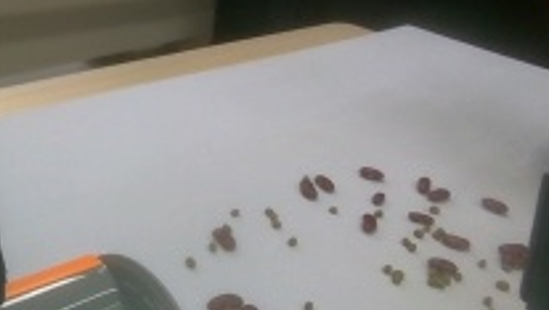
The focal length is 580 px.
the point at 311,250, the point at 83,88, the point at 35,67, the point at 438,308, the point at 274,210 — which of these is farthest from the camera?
the point at 35,67

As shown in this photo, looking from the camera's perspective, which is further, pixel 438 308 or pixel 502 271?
pixel 502 271

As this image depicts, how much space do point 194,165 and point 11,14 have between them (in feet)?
4.16

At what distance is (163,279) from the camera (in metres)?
0.28

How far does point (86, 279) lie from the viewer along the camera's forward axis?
0.869ft

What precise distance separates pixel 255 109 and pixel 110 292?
0.24m

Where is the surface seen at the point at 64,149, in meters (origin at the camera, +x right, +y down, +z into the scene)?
(-0.145, -0.004, 0.382)

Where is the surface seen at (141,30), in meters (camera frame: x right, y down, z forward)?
(-0.400, -0.373, 1.695)

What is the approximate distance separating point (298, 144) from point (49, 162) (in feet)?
0.58

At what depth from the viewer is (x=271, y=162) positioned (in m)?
0.40

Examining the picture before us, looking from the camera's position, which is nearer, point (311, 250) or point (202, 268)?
point (202, 268)

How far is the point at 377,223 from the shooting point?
1.140ft

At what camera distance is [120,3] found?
1.61 m

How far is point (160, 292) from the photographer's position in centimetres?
23.6

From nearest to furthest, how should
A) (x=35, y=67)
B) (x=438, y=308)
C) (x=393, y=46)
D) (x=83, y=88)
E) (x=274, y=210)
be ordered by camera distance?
(x=438, y=308) < (x=274, y=210) < (x=83, y=88) < (x=393, y=46) < (x=35, y=67)

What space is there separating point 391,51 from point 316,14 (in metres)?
0.84

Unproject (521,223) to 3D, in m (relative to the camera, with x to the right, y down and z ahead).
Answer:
(0.147, 0.042, 0.366)

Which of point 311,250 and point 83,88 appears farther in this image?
point 83,88

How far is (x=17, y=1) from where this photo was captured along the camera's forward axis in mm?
1417

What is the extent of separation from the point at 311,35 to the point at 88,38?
41.68 inches

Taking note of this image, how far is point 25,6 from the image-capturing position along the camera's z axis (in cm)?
143.5

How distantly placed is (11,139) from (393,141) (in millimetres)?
279

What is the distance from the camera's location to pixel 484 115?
50.8 centimetres
